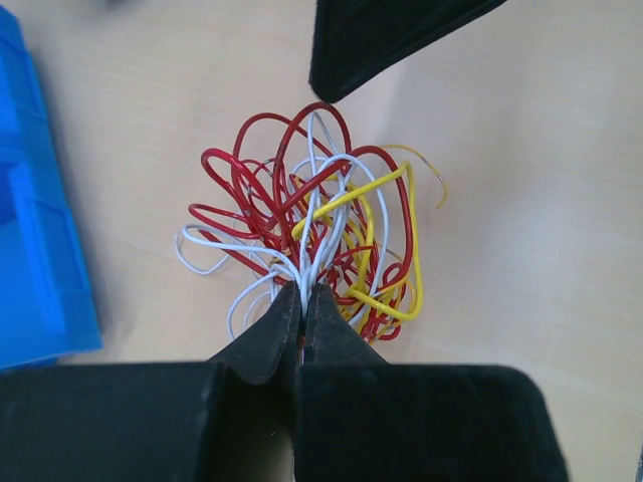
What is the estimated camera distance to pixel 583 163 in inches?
10.52

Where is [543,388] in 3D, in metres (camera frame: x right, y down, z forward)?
(0.139, 0.090, 0.247)

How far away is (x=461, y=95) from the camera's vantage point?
0.950ft

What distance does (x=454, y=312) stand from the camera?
26.4 centimetres

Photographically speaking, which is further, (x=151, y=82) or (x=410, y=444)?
(x=151, y=82)

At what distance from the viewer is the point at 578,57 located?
0.28 meters

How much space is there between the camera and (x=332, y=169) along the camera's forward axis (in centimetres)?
14.9

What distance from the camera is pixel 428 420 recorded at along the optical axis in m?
0.03

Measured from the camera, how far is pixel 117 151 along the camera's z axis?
0.33m

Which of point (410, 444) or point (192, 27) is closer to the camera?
point (410, 444)

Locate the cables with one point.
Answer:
[322, 231]

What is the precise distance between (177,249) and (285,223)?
0.600 feet

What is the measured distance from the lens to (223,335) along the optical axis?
286 mm

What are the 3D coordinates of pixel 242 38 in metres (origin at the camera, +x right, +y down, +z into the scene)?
(-0.069, -0.175, 0.329)

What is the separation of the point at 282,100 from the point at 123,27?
17.4 cm

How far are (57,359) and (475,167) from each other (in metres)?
0.35

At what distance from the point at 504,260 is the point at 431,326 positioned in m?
0.07

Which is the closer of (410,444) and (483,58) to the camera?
(410,444)
